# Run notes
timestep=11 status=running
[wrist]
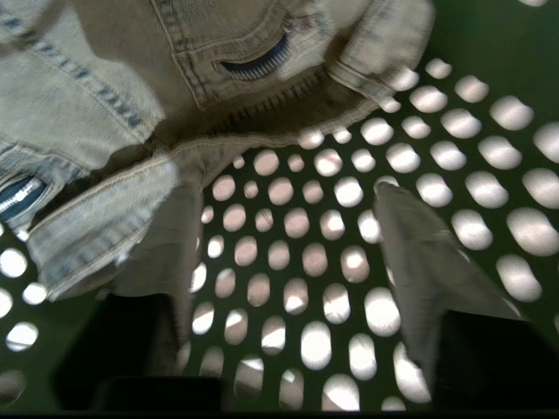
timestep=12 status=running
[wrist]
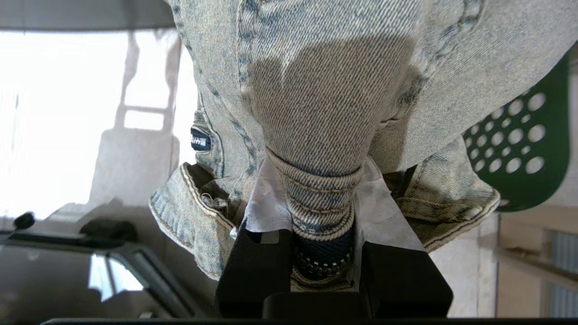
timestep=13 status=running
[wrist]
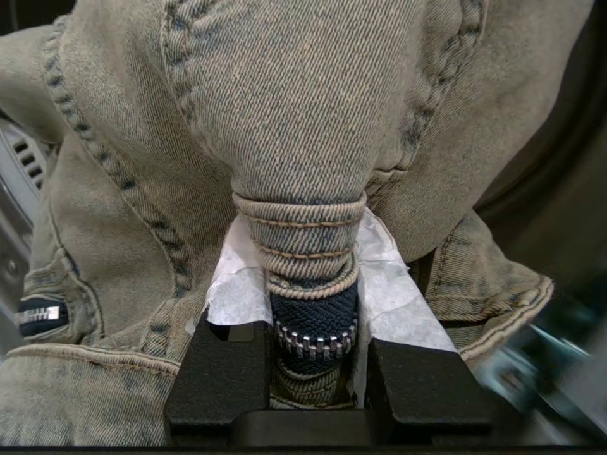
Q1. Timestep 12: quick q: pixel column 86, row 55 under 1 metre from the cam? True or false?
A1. true

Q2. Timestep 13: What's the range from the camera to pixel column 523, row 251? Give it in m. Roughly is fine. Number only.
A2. 0.67

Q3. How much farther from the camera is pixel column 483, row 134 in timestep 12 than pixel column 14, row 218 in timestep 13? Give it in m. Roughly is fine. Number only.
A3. 0.15

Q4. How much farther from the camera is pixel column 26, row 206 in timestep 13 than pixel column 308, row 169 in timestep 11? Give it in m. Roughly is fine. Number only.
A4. 0.05

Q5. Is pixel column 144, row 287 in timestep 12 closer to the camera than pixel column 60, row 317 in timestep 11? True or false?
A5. false

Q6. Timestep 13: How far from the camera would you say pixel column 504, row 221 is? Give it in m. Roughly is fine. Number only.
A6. 0.68

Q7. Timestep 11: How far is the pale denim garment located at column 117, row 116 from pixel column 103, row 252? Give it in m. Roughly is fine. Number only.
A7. 0.09

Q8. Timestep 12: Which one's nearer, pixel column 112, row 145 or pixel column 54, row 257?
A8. pixel column 54, row 257

